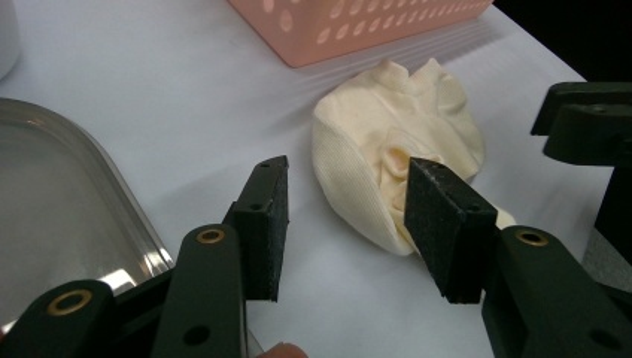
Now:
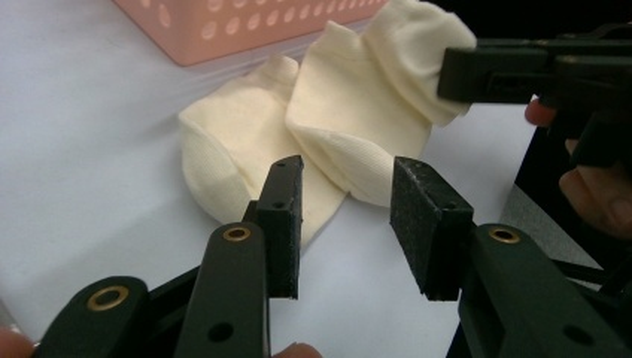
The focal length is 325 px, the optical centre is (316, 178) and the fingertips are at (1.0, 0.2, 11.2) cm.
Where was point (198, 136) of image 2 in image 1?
[335, 135]
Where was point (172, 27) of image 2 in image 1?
[291, 32]
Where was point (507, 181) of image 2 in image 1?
[588, 207]
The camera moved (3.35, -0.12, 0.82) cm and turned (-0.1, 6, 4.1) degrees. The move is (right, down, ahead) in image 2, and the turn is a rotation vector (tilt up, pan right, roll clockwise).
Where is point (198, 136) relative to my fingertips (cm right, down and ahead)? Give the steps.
Match in image 1: (335, 135)
Lens distortion: small
Corrected for the turn = (335, 135) rotated by (0.1, -6, -4.1) degrees = (298, 134)
Shift in x = 298 - 198 = 100 px
Pixels from centre = 298 - 316 = -18 px
Depth = (focal length * move right - pixels from centre * move ahead) / shift = (325 * 3.35 - (-18) * 0.82) / 100 = (1088.75 - (-14.76)) / 100 = 1103.51 / 100 = 11.0 cm
Right of the camera = (x - centre x) * depth / focal length = (198 - 316) * 11.0 / 325 = -4.0 cm
Down from the camera = (y - centre y) * depth / focal length = (136 - 178) * 11.0 / 325 = -1.4 cm
Offset = (right, down, depth) - fingertips = (-4.0, -1.4, 11.0) - (1.0, 0.2, 11.2) = (-5.0, -1.6, -0.2) cm
Between the fingers? maybe
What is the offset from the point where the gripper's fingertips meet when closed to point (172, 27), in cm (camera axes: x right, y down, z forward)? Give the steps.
Match in image 1: (291, 32)
Lens distortion: small
Corrected for the turn = (291, 32) rotated by (0.1, -6, -4.1) degrees = (246, 32)
Shift in x = 246 - 172 = 74 px
Pixels from centre = 246 - 316 = -70 px
Depth = (focal length * move right - pixels from centre * move ahead) / shift = (325 * 3.35 - (-70) * 0.82) / 74 = (1088.75 - (-57.4)) / 74 = 1146.15 / 74 = 15.5 cm
Right of the camera = (x - centre x) * depth / focal length = (172 - 316) * 15.5 / 325 = -6.9 cm
Down from the camera = (y - centre y) * depth / focal length = (27 - 178) * 15.5 / 325 = -7.2 cm
Offset = (right, down, depth) - fingertips = (-6.9, -7.2, 15.5) - (1.0, 0.2, 11.2) = (-7.9, -7.4, 4.3) cm
Between the fingers? no
